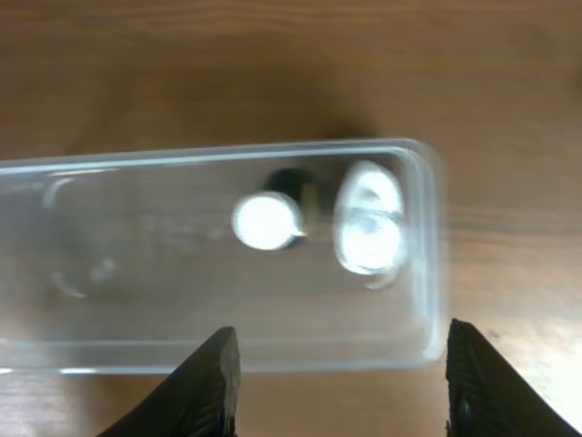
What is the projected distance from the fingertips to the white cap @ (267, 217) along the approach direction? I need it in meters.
0.137 m
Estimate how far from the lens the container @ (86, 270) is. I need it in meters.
0.374 m
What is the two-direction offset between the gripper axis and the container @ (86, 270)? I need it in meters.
0.203 m left; 0.148 m down
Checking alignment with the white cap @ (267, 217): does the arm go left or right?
left
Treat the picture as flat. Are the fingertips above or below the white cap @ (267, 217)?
below
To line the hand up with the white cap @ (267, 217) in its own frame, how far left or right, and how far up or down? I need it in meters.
0.032 m left; 0.042 m down
